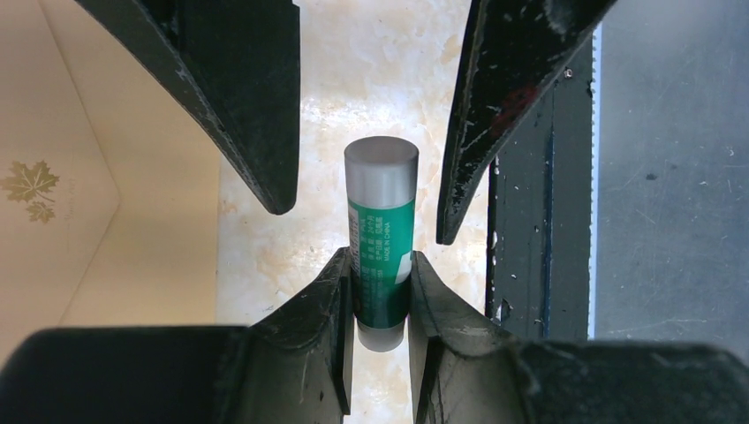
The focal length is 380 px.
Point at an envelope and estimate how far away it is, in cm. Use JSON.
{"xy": [110, 155], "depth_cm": 21.1}
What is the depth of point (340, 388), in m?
0.098
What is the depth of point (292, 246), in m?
0.255
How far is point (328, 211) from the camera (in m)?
0.265
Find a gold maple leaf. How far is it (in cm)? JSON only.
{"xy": [32, 181], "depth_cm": 19.7}
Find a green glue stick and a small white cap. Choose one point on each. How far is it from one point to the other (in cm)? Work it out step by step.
Green glue stick: pixel (381, 158), depth ~ 9.7 cm
Small white cap: pixel (381, 339), depth ~ 12.7 cm
Offset across the image ~ 5.6 cm
Depth offset = 12.7 - 9.7 = 3.0 cm
Total distance = sqrt(offset across the image**2 + depth offset**2) = sqrt(5.6**2 + 3.0**2) = 6.4 cm
